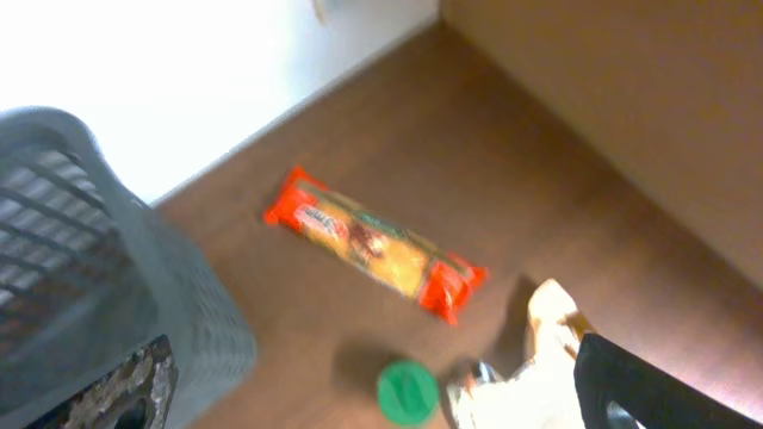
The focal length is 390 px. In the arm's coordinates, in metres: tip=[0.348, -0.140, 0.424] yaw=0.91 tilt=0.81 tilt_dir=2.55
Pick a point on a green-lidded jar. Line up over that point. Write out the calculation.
Green-lidded jar: at (407, 383)
Going straight down, the gripper lands at: (404, 365)
Error right in the picture ≈ 0.003 m
Error up in the picture ≈ -0.018 m
Picture right, in the arm's axes = (cos(yaw), sin(yaw)) = (cos(0.91), sin(0.91)) = (0.614, 0.790)
Picture up, in the arm's axes = (-sin(yaw), cos(yaw)) = (-0.790, 0.614)
Move = error right · picture right + error up · picture up = 0.003 · (0.614, 0.790) + (-0.018) · (-0.790, 0.614) = (0.016, -0.009) m
Goal = tip + move = (0.348, -0.140) + (0.016, -0.009) = (0.364, -0.149) m
Length of the move = √(0.016² + (-0.009)²) = 0.018 m
Lined up already (within 0.02 m)? 0.018 < 0.02, so yes
